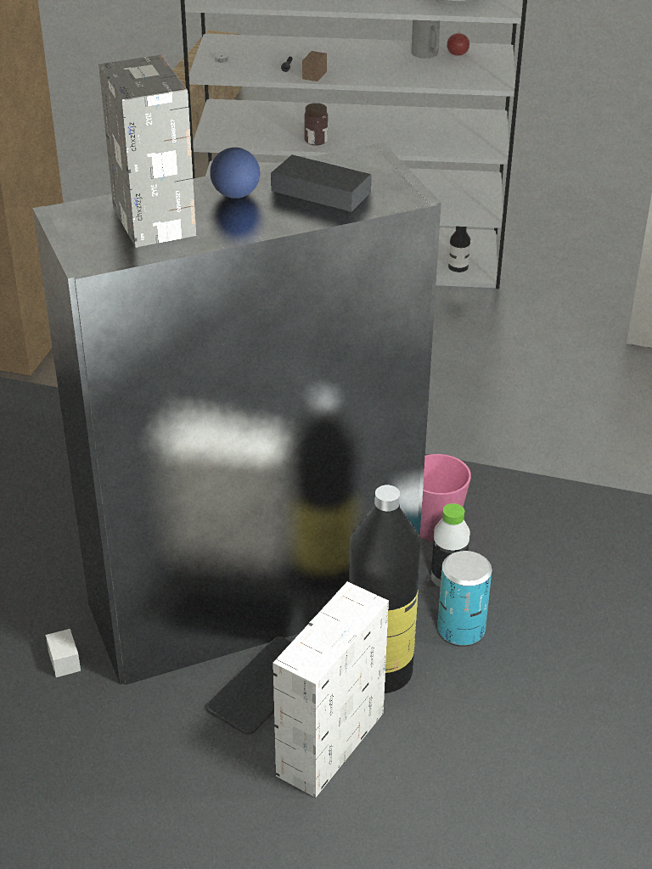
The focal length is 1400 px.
Using depth, how far is the box at (329, 687) from the block at (63, 653)?
Answer: 0.42 metres
How broad is the block at (63, 653)?
Answer: 0.04 metres
Longest side of the block at (63, 653) — how long?
Answer: 0.06 metres
